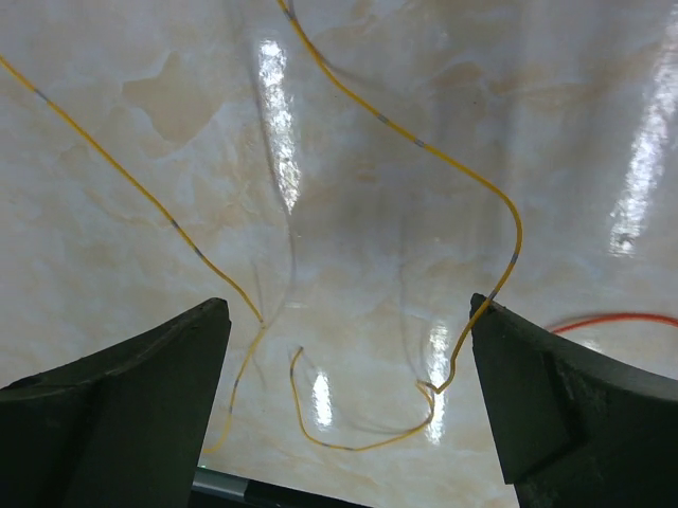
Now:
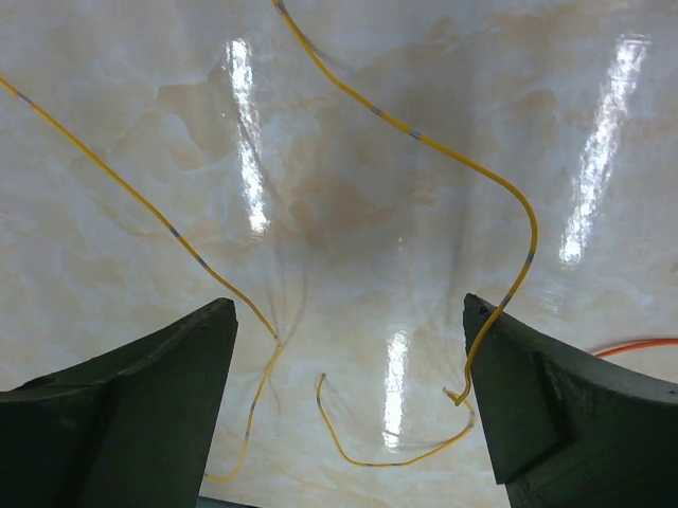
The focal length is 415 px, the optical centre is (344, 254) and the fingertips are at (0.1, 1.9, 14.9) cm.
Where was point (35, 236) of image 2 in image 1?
[40, 224]
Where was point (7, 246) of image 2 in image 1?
[19, 234]
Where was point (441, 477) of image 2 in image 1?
[420, 456]
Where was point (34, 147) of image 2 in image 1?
[28, 143]
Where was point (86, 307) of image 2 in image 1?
[87, 288]
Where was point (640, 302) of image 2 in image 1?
[592, 276]
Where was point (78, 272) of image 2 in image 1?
[78, 256]
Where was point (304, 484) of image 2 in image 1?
[293, 458]
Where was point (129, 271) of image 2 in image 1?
[119, 254]
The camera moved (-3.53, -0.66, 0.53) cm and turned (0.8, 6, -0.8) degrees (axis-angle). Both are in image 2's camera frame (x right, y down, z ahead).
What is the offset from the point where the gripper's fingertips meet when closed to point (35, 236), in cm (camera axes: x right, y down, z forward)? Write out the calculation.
Match in image 1: (40, 224)
Lens distortion: small
Corrected for the turn = (40, 224) rotated by (-0.8, -6, 0.8) degrees = (-32, 222)
Disparity in x = -32 - 35 = -67 px
Pixels from centre = -32 - 344 = -376 px
Depth = (focal length * move right - pixels from centre * move ahead) / disparity = (415 * (-3.53) - (-376) * 0.53) / (-67) = (-1464.95 - (-199.28)) / (-67) = -1265.67 / (-67) = 18.9 cm
Right of the camera ~ -14.3 cm
Down from the camera ~ -0.8 cm
Offset = (right, down, depth) - fingertips = (-14.3, -0.8, 18.9) - (0.1, 1.9, 14.9) = (-14.4, -2.7, 4.0) cm
Between the fingers? no
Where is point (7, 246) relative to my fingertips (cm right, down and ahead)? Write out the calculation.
Match in image 1: (19, 234)
Lens distortion: small
Corrected for the turn = (19, 234) rotated by (-0.8, -6, 0.8) degrees = (-57, 233)
Disparity in x = -57 - 7 = -64 px
Pixels from centre = -57 - 344 = -401 px
Depth = (focal length * move right - pixels from centre * move ahead) / disparity = (415 * (-3.53) - (-401) * 0.53) / (-64) = (-1464.95 - (-212.53)) / (-64) = -1252.42 / (-64) = 19.6 cm
Right of the camera ~ -16.1 cm
Down from the camera ~ -0.4 cm
Offset = (right, down, depth) - fingertips = (-16.1, -0.4, 19.6) - (0.1, 1.9, 14.9) = (-16.2, -2.3, 4.7) cm
Between the fingers? no
